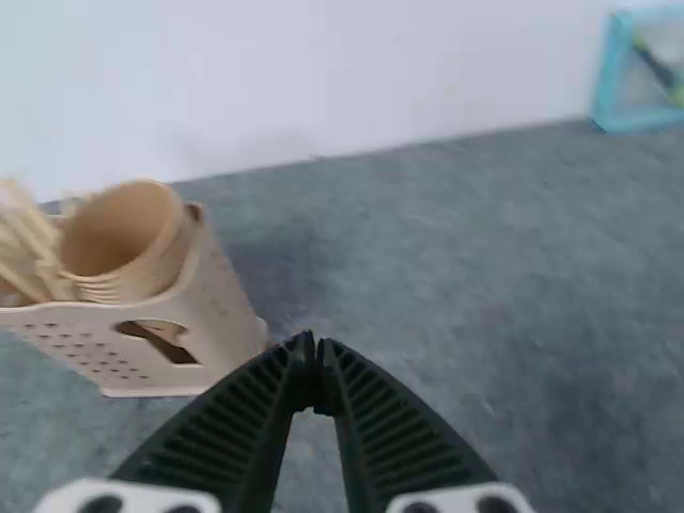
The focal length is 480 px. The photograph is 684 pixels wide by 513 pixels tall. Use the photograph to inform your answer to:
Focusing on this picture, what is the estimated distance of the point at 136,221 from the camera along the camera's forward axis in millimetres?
322

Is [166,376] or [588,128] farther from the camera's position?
[588,128]

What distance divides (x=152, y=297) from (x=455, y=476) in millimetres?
244

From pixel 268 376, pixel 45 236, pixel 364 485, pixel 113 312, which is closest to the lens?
pixel 364 485

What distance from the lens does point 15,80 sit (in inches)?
18.84

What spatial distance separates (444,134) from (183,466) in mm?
545

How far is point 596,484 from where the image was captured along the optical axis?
1.062 feet

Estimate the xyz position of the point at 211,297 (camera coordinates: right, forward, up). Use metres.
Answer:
(-0.092, 0.314, -0.026)

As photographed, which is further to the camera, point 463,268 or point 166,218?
point 463,268

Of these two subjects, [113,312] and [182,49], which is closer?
[113,312]

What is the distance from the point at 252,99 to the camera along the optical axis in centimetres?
52.1

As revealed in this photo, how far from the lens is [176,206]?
0.292 m

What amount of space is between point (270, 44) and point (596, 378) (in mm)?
416

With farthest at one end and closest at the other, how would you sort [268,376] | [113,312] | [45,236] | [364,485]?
[45,236] > [113,312] > [268,376] > [364,485]

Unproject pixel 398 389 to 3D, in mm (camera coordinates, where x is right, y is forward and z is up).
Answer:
(10, 104, -29)

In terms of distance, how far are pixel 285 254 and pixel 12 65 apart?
0.322 meters

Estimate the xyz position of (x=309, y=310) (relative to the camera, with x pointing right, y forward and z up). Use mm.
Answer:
(-39, 442, -49)

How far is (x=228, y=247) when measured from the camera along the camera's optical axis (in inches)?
19.90

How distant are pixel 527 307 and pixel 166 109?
1.372 ft

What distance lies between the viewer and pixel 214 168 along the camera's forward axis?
0.583 metres

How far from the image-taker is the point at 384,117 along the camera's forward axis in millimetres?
551

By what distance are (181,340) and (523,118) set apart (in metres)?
0.454

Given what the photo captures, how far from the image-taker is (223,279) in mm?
331
